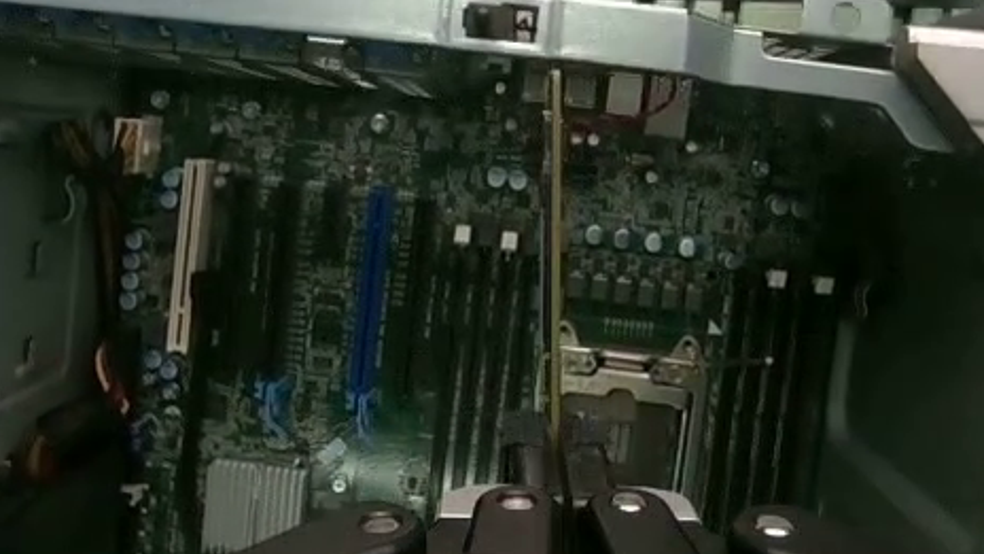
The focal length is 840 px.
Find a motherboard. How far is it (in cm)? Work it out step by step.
Location: (334, 285)
Opposite edges: (133, 333), (828, 307)
Apparent size = √((828 − 133)² + (333 − 307)²) = 695 px
True size ≈ 31.3 cm
Depth = focal length × true size / apparent size = 840 × 31.3 / 695 = 37.8 cm
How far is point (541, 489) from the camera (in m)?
0.12
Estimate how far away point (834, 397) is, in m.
0.37
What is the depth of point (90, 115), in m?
0.35
